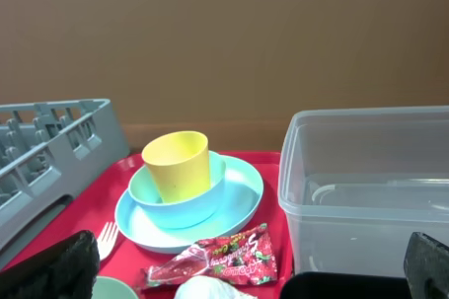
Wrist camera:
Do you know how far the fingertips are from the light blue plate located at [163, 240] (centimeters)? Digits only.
28.4
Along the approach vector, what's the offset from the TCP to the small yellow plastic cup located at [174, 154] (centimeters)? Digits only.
25.3
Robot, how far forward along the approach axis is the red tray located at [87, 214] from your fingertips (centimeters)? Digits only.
26.0
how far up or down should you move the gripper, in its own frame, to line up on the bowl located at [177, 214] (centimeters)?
down 15.6
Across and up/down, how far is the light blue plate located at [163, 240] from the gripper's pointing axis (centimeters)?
left 9.8, down 18.3
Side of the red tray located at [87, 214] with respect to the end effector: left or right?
left
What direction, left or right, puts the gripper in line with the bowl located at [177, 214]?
left
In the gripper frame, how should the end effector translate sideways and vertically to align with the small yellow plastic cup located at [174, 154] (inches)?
left 3.6, down 4.3
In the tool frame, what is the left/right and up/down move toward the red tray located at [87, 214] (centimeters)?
left 21.7, down 20.4
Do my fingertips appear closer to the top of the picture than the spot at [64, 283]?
yes
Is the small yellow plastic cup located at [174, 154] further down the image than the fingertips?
no
